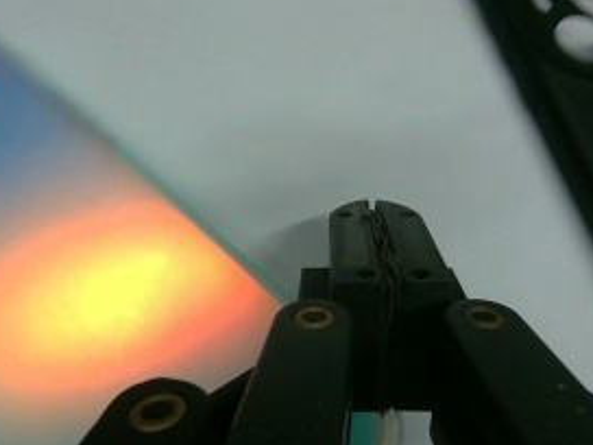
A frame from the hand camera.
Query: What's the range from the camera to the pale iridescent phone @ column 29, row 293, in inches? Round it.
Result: 4 in.
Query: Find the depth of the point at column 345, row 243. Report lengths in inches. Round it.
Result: 3 in.
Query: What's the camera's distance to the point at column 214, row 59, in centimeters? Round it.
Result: 14 cm.
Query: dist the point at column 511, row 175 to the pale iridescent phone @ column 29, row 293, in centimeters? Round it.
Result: 12 cm.
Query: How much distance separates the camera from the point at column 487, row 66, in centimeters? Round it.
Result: 14 cm.
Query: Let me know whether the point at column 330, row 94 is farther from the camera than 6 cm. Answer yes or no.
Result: Yes.
